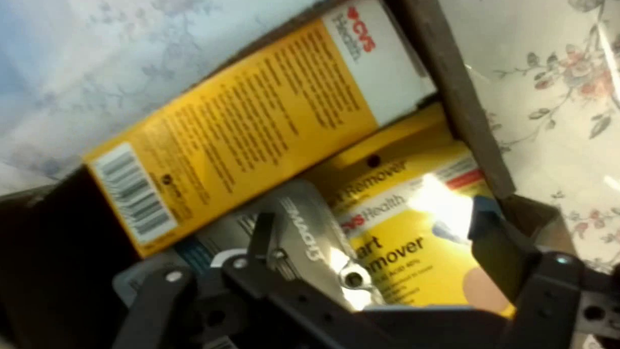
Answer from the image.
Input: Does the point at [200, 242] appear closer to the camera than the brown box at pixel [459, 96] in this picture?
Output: Nope
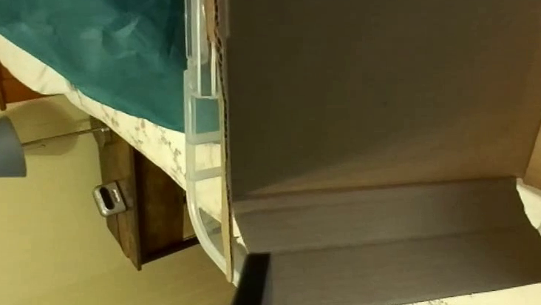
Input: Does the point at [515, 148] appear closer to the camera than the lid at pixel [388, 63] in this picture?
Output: Nope
